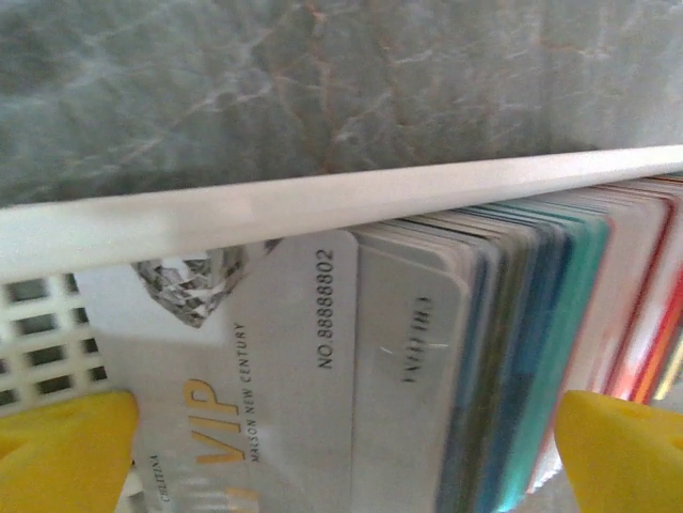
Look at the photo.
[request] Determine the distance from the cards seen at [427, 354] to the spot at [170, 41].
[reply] approx 73 mm
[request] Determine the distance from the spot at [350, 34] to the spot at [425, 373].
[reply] approx 75 mm
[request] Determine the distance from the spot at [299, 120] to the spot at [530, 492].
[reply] approx 119 mm
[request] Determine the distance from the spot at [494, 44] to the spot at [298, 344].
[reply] approx 100 mm
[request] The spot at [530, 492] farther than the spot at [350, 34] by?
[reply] The spot at [530, 492] is farther by 24 mm.
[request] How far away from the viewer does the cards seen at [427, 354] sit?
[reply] Close to 69 mm.
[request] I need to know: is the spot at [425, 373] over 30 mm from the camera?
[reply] yes
